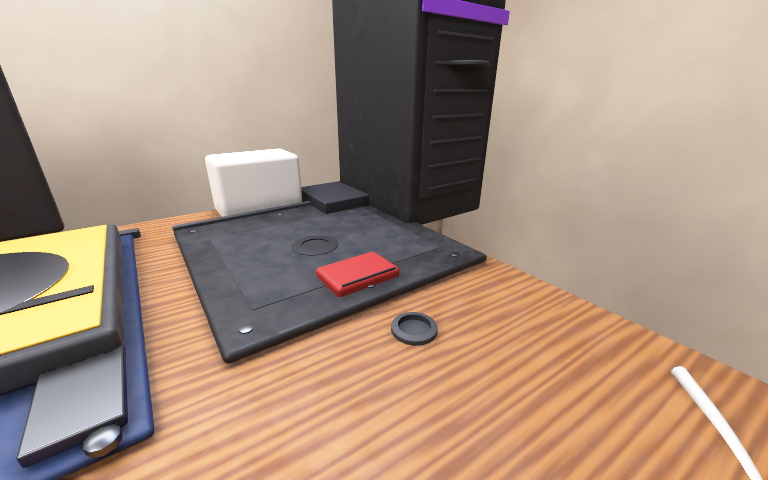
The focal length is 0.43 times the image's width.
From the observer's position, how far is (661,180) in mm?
1281

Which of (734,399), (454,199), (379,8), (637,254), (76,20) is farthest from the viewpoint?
(637,254)

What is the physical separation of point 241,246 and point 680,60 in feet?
4.971

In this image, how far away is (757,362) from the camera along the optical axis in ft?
3.869

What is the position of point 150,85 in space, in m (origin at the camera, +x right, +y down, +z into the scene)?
(-0.810, -0.536, 1.186)

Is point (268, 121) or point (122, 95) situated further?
point (268, 121)

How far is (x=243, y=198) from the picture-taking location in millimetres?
901

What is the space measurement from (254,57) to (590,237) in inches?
63.50

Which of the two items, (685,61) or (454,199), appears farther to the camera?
(685,61)

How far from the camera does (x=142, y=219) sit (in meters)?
1.306

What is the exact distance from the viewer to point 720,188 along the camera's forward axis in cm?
115.4

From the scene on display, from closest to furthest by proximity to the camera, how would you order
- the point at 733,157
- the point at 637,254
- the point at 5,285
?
the point at 5,285 → the point at 733,157 → the point at 637,254

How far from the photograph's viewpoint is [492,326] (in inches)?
20.61

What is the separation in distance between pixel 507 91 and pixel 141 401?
6.034 feet

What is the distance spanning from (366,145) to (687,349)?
2.549 ft

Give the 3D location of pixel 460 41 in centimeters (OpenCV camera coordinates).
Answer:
(17.0, -44.1, 76.0)

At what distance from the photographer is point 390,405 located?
1.286 feet

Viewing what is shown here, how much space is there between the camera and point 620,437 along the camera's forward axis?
0.358 m

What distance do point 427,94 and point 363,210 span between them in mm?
344

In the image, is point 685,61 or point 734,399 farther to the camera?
point 685,61

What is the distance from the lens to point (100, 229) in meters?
0.702

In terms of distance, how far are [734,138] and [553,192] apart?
0.628 m

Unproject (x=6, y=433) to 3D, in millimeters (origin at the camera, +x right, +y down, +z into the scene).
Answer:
(-378, 194, 343)
